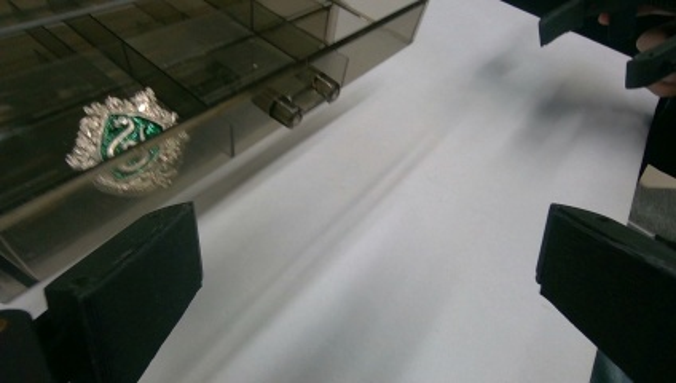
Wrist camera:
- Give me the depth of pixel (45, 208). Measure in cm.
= 8.4
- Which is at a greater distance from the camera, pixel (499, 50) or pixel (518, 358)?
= pixel (499, 50)
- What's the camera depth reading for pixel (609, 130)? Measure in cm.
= 33.9
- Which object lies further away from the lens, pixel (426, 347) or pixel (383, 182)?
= pixel (383, 182)
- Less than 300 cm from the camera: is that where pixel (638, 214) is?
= Yes.
